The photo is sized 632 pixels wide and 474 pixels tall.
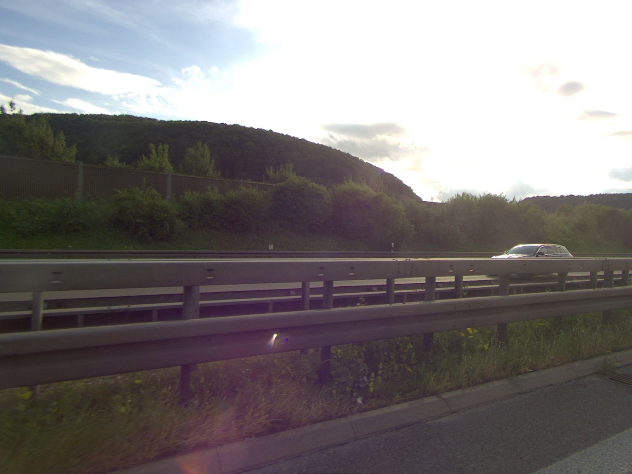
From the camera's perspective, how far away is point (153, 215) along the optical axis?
22421 mm

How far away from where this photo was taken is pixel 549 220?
46.7 meters

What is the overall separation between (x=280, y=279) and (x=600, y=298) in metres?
5.11

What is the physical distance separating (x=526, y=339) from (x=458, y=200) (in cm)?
3331

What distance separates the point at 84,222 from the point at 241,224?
8655 millimetres

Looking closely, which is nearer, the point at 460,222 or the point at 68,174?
the point at 68,174

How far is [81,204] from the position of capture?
70.4ft

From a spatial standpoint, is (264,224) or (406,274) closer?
(406,274)

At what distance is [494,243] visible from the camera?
37.0 meters

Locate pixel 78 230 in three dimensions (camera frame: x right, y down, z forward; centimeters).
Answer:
(-1253, -32, 2144)

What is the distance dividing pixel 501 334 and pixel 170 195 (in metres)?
25.5

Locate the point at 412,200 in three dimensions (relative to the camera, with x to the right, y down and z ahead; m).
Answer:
(8.44, -3.11, 33.45)

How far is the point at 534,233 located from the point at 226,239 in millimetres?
30039

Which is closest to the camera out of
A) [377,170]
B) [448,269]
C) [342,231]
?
[448,269]

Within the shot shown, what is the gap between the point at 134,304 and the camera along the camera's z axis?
164 inches

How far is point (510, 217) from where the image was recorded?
1497 inches

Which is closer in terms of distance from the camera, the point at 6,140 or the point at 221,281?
the point at 221,281

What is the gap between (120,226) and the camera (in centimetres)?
2279

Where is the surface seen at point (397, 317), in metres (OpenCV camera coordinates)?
(0.83, 0.79, 3.89)

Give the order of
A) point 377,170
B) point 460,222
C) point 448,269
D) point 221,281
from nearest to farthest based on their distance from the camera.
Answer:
point 221,281
point 448,269
point 460,222
point 377,170

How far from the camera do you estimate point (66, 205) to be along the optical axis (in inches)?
822

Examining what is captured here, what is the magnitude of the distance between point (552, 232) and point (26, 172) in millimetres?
48624

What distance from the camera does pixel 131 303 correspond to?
4370mm
